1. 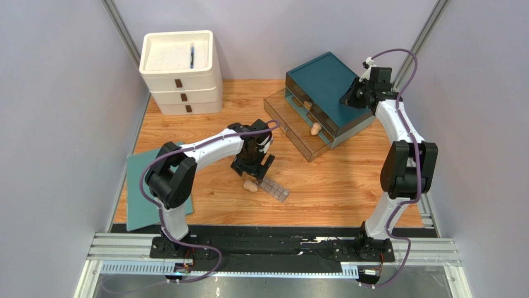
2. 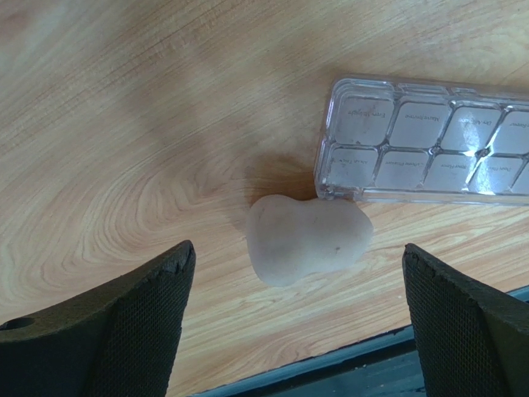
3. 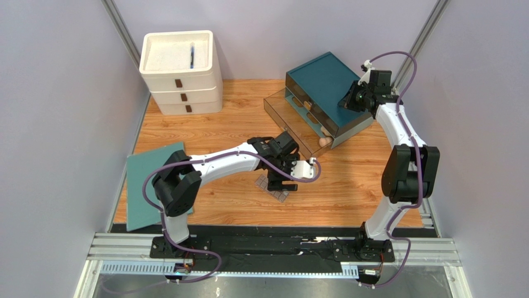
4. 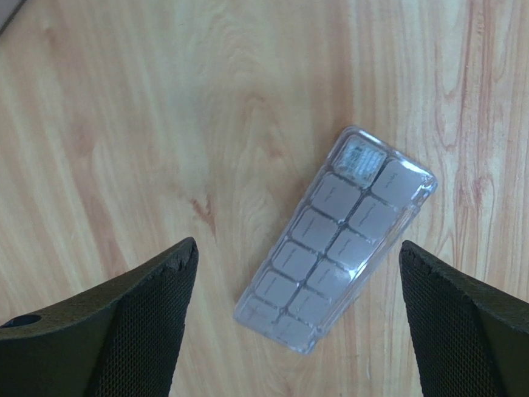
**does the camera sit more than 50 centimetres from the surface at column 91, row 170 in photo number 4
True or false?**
False.

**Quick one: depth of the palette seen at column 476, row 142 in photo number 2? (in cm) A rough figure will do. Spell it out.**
Fifteen centimetres.

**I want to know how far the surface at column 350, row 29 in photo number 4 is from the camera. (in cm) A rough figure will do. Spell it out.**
Seventeen centimetres.

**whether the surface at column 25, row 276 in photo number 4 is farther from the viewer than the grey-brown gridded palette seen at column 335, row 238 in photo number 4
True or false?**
True.

